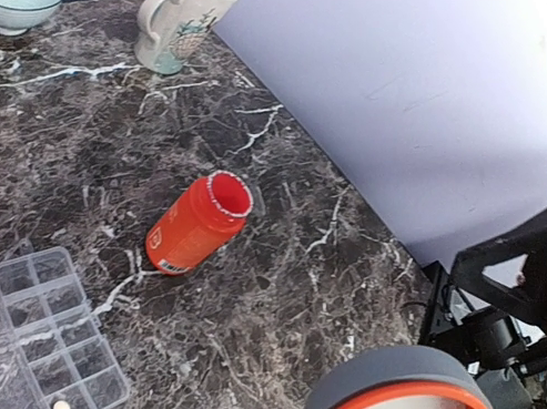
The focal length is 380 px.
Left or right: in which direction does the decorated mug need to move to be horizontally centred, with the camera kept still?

Right

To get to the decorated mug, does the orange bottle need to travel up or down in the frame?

Up

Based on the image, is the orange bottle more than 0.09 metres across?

Nope

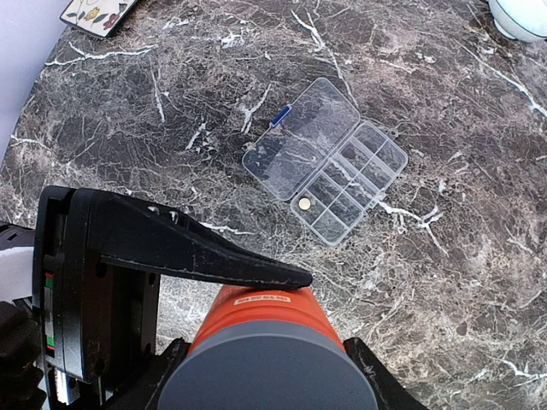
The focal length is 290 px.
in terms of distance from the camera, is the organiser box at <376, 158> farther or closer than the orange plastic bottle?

Farther

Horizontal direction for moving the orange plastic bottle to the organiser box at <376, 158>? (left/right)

Right

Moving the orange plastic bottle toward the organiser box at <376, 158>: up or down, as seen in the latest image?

Up

